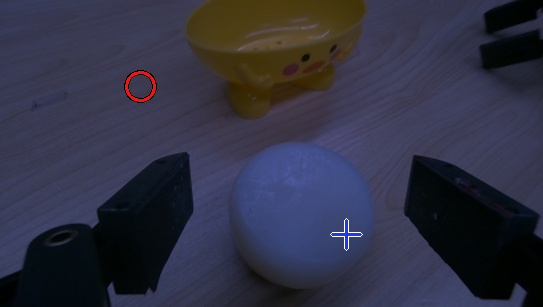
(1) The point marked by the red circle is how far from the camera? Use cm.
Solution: 20.2 cm
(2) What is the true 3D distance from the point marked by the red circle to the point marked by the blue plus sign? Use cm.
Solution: 17.6 cm
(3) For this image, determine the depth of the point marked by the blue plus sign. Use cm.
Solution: 11.1 cm
